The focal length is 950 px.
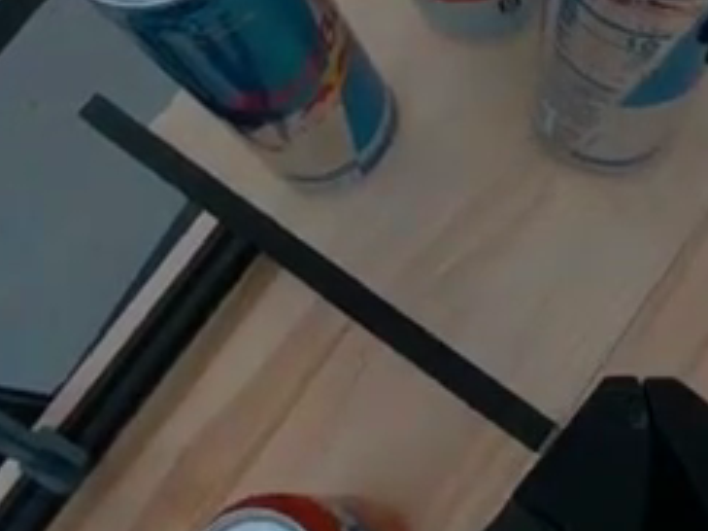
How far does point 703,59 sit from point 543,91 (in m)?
0.07

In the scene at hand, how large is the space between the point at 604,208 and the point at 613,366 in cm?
15.1

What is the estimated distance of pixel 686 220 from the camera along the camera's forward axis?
317mm

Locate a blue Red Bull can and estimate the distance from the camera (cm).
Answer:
(222, 7), 24.4 cm

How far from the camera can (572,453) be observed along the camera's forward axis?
0.08 metres

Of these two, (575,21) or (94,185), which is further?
(94,185)

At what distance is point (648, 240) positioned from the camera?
1.047 ft

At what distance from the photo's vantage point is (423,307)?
33.5cm

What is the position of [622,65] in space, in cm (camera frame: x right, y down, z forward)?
(7.1, -5.3, 24.2)

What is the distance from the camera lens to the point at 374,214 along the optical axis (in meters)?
0.35

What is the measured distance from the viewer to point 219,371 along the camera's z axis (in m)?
0.51

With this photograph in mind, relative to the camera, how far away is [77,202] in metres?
1.57

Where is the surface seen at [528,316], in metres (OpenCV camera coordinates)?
(0.061, 0.018, 0.324)

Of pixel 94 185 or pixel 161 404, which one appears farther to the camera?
pixel 94 185

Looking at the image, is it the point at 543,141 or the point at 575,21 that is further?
the point at 543,141

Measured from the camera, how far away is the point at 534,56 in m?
0.35

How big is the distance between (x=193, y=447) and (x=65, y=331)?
42.08 inches

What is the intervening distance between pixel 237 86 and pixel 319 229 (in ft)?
0.29
